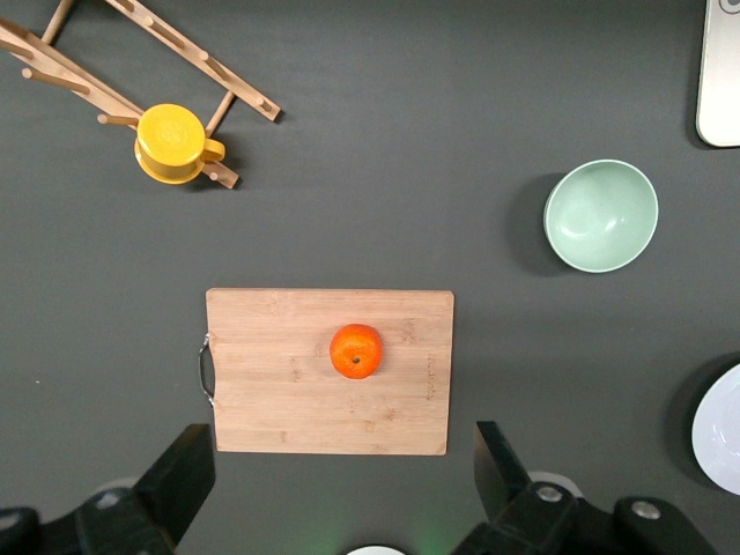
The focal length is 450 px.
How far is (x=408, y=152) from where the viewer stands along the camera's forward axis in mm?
573

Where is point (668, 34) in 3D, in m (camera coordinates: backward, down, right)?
(-0.544, -0.304, 0.361)

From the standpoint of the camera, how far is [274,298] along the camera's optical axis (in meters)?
0.600

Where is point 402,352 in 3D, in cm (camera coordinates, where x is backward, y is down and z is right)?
(-61.0, 9.5, 4.0)

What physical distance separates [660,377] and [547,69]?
0.449 metres

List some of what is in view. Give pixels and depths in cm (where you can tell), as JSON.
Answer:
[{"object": "green bowl", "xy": [602, 215], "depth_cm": 57.5}, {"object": "wooden rack", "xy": [105, 96], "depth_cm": 51.0}, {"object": "wooden cutting board", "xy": [330, 370]}, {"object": "yellow cup", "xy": [174, 141], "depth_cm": 47.0}, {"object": "plate", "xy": [719, 433], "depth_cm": 63.2}, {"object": "orange", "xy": [356, 350], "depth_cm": 55.1}]

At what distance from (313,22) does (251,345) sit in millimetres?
421

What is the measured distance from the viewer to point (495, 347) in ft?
2.042

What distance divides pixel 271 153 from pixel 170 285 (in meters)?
0.226

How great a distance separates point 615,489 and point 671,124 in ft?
1.709

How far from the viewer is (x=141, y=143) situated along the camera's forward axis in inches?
18.16

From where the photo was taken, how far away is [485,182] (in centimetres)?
58.0

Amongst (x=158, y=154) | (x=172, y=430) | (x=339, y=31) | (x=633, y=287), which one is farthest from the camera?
(x=172, y=430)

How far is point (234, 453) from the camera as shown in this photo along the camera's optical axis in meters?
0.657

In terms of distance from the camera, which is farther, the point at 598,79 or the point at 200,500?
the point at 598,79

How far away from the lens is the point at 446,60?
21.72 inches

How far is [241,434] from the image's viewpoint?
2.107 ft

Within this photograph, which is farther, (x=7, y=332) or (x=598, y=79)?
(x=7, y=332)
